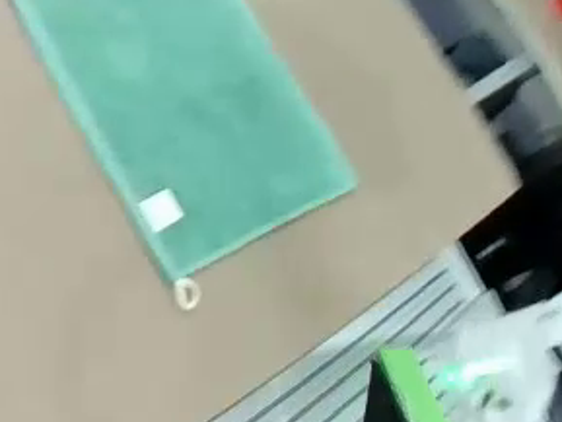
How much farther into the scene does the spot at (411, 343) lie than the spot at (137, 298), in centimetres? Digits only. 42.2
i need the depth for the spot at (253, 279)
(Unit: centimetres) Digits only. 71.6
For the spot at (148, 189) and the spot at (459, 362), which is farther from the camera? spot at (459, 362)
How far into the scene is the spot at (4, 205), counting from the camera, in centimetres? Digits only. 57.0
I need to know: is the spot at (115, 386) over 30 centimetres from the camera? Reply YES or NO. YES.
Calculate the distance from the spot at (4, 205) to the spot at (253, 279). (Unit: centimetres) Digits only. 26.4
